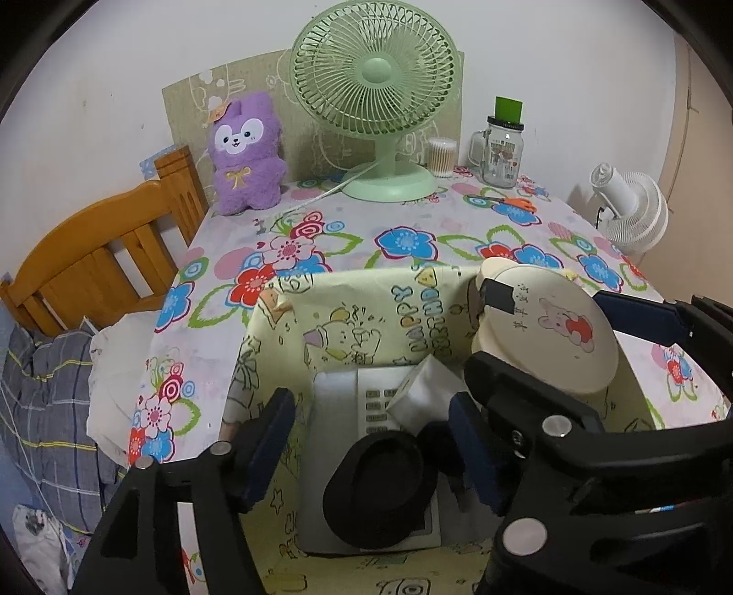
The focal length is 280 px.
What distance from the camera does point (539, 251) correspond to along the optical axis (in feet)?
1.065

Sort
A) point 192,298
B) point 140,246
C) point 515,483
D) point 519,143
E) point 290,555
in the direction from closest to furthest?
point 515,483
point 290,555
point 192,298
point 519,143
point 140,246

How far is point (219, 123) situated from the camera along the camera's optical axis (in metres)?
0.346

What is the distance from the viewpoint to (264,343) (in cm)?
13.1

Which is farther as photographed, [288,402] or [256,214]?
[256,214]

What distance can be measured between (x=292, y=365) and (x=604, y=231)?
2.966 ft

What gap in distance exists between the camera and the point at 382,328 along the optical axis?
0.171 metres

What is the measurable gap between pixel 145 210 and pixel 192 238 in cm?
13.2

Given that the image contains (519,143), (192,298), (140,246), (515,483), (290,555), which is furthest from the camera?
(140,246)

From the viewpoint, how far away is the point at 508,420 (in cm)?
6.3

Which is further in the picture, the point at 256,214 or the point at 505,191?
the point at 505,191

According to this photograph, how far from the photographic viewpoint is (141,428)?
7.13 inches

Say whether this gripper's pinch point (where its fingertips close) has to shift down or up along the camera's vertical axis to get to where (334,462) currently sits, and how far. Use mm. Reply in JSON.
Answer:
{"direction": "down", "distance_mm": 58}

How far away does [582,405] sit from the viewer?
0.171 ft

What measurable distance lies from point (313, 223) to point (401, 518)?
1.219ft

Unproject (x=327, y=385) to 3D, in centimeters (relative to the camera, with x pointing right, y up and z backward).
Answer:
(-3.0, -4.8, -20.1)

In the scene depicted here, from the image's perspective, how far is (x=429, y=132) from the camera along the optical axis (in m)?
0.493

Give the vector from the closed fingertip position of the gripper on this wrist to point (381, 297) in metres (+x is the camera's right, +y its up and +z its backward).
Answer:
(0.007, 0.047, -0.024)

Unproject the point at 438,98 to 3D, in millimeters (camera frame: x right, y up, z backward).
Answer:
(92, 294, -279)

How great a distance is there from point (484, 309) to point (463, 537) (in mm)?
138

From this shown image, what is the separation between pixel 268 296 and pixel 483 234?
0.314 m

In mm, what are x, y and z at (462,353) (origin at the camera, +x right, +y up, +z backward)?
(66, -24, -190)

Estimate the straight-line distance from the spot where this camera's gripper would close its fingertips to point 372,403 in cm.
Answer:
4.5

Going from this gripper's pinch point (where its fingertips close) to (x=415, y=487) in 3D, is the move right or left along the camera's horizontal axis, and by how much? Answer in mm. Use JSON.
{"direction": "right", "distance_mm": 23}

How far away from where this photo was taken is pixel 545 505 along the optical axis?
3.4 centimetres

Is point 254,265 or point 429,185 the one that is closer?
point 254,265

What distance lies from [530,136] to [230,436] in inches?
31.90
